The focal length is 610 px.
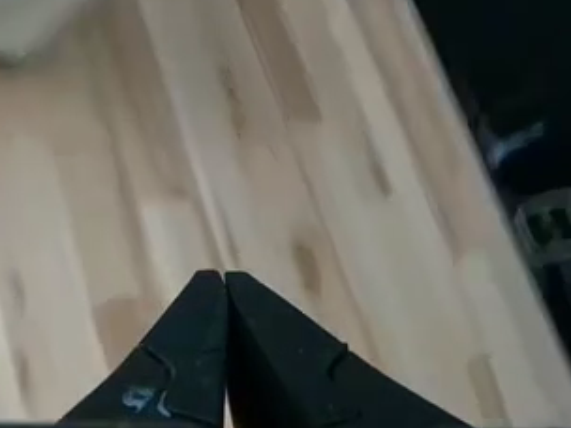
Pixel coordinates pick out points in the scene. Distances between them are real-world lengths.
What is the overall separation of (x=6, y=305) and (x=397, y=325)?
0.266 m

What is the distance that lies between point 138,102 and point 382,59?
0.264 meters

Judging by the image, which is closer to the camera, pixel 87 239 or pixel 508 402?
pixel 87 239

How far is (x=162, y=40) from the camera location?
1.259ft

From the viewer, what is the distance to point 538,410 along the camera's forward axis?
50.2cm

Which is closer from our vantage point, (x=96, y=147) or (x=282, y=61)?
(x=96, y=147)

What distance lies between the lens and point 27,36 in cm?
27.6

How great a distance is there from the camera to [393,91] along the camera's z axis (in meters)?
0.538

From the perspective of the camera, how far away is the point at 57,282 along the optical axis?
28.1 centimetres

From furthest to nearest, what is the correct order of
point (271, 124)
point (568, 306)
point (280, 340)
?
point (568, 306) → point (271, 124) → point (280, 340)

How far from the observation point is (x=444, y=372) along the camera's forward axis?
0.447m

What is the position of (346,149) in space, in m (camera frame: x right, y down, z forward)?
(0.043, -0.048, 0.468)

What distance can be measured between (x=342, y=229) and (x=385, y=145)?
10.3 centimetres

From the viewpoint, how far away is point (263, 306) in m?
0.090

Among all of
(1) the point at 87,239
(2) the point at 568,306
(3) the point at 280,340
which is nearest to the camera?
(3) the point at 280,340

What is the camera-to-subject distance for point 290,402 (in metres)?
0.068

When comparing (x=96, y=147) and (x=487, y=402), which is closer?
(x=96, y=147)

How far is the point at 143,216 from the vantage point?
327 mm

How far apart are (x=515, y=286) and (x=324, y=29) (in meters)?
0.265

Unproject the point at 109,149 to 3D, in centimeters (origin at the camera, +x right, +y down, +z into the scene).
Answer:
(-9.8, -3.6, 32.8)

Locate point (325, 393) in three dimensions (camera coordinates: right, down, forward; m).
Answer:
(0.004, 0.019, 0.067)

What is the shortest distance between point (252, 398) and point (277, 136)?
34.8 cm

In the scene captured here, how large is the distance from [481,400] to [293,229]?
190 mm
